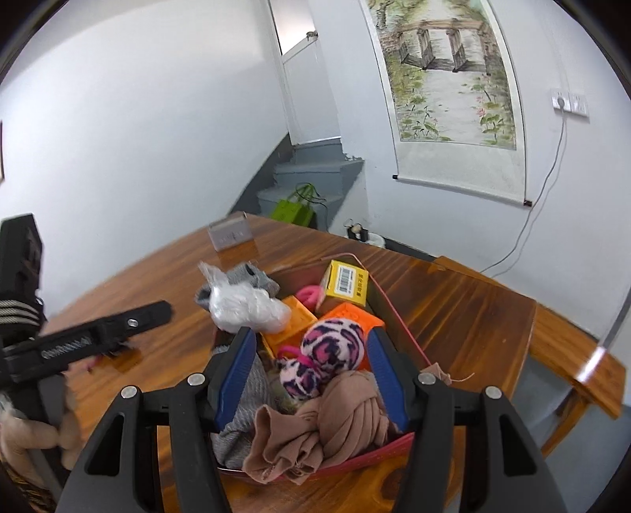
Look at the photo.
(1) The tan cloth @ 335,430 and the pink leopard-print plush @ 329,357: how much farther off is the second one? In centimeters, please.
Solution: 2.7cm
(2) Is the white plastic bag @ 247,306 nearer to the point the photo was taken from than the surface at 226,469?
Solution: no
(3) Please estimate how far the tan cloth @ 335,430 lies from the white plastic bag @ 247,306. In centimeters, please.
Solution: 11.9cm
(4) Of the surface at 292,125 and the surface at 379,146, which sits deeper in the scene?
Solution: the surface at 292,125
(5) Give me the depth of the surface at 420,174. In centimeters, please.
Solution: 111.4cm
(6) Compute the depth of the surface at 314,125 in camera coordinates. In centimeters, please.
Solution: 173.4cm
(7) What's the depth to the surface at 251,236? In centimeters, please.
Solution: 61.8cm
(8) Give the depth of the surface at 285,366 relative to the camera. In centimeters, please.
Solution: 15.6cm
